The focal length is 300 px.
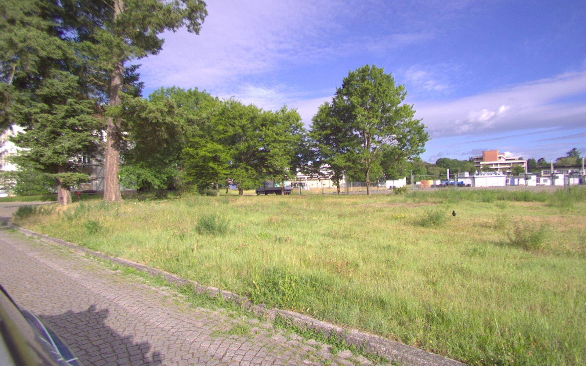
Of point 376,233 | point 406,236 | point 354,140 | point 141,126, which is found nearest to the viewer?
point 406,236

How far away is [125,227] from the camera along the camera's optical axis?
30.2ft

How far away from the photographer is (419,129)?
2425cm

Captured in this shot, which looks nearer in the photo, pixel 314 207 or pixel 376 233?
pixel 376 233

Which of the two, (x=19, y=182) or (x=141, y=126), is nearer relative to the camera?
(x=141, y=126)

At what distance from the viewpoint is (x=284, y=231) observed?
9.06 meters

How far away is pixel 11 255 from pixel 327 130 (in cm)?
2425

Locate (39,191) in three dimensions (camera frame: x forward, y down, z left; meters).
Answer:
(40.99, 1.18, 33.49)

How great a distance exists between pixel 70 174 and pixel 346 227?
710 inches

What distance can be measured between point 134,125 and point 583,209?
24.2m

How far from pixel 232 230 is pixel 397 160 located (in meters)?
21.4

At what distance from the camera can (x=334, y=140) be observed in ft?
94.9

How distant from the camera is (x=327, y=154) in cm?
2689

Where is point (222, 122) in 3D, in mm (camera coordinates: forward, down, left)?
(34880, -6610, 7512)

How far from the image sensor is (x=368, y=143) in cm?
2789

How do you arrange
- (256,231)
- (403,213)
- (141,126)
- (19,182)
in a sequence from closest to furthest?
(256,231) < (403,213) < (141,126) < (19,182)

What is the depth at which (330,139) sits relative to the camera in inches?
1192

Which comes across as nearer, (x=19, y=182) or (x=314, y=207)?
(x=314, y=207)

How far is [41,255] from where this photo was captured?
726 cm

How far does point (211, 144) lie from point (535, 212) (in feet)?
97.6

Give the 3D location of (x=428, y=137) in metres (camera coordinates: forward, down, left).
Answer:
(24.09, -3.41, -11.12)

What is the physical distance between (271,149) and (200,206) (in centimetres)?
1656

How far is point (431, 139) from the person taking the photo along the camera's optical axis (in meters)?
24.7
